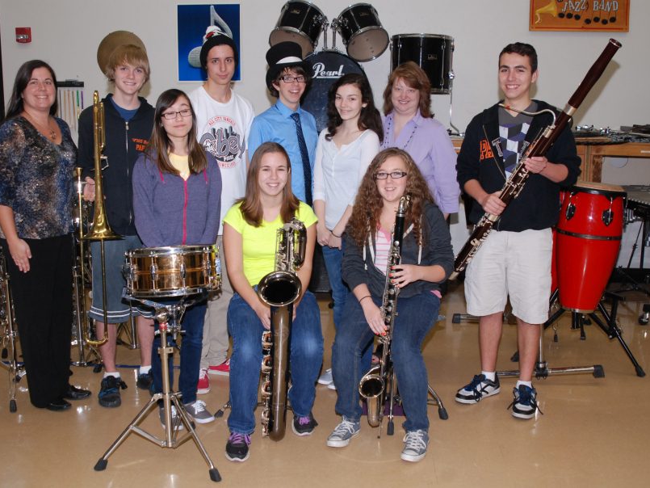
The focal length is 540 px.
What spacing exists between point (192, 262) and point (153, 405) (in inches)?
26.5

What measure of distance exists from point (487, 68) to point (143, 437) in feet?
15.6

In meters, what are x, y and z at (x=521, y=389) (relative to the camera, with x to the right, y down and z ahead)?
(1.06, 0.79, 2.95)

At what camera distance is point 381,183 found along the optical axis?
272 centimetres

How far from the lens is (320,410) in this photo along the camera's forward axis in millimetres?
2986

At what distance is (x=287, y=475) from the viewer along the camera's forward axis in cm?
236

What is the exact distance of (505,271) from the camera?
300 cm

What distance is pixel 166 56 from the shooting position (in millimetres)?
5715

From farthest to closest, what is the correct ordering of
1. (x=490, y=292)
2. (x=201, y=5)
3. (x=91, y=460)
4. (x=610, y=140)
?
1. (x=201, y=5)
2. (x=610, y=140)
3. (x=490, y=292)
4. (x=91, y=460)

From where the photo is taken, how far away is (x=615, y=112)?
218 inches

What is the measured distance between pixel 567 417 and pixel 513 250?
0.93 meters

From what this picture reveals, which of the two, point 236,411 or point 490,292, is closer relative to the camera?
point 236,411

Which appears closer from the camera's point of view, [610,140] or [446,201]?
[446,201]

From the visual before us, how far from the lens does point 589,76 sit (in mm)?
2704

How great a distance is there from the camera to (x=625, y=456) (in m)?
2.52

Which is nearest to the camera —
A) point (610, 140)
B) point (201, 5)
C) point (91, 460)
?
point (91, 460)

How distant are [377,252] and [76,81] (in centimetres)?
458

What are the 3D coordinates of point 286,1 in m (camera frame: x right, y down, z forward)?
(-0.40, -2.50, 5.61)

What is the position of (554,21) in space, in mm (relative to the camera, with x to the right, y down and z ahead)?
(2283, -2214, 5423)

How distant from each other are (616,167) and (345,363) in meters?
4.51

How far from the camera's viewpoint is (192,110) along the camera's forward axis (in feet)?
8.84

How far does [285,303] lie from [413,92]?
5.00 ft

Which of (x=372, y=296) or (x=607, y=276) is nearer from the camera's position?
(x=372, y=296)
